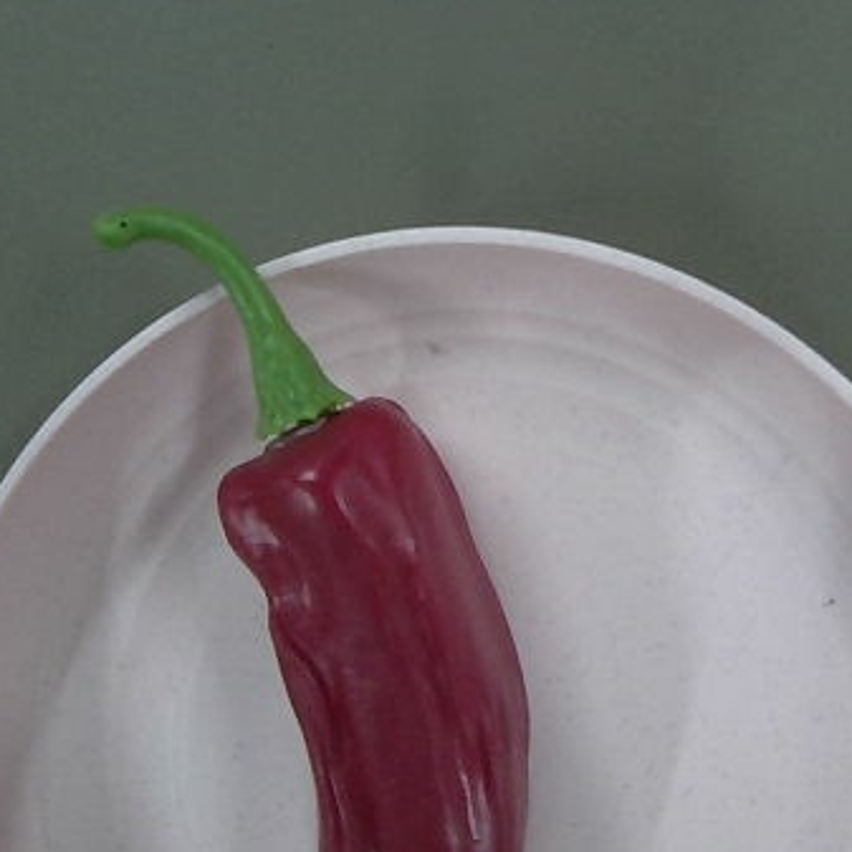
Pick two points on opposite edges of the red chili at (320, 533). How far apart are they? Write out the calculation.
Real size ≈ 3.9 cm
Endpoints: (245, 561), (452, 487)
Size in the image = sqrt((452 - 245)^2 + (561 - 487)^2) = 220 px
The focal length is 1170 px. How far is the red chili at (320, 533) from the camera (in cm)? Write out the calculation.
Depth = focal length * real size / size in the image = 1170 * 3.9 / 220 = 20.7 cm
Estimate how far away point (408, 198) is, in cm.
24.4
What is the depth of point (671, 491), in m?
0.23
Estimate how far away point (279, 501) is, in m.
0.20
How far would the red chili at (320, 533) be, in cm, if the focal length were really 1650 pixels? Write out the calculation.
Depth = focal length * real size / size in the image = 1650 * 3.9 / 220 = 29.2 cm
